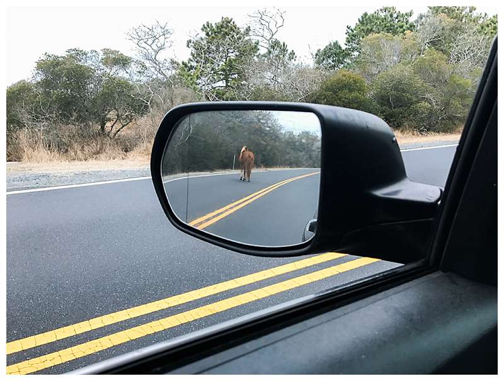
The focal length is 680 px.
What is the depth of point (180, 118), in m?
0.777
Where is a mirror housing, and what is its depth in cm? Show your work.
Pixel: (344, 187)
Edges: (155, 139), (433, 212)
Apparent size = √((433 − 155)² + (212 − 139)²) = 287 px
Real size ≈ 28.3 cm
Depth = focal length × real size / apparent size = 680 × 28.3 / 287 = 67.1 cm
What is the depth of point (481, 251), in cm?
70.4
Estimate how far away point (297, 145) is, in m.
0.715
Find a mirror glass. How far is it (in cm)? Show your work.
Pixel: (246, 174)
Edges: (162, 164), (319, 183)
Apparent size = √((319 − 162)² + (183 − 164)²) = 158 px
Real size ≈ 17.4 cm
Depth = focal length × real size / apparent size = 680 × 17.4 / 158 = 74.9 cm
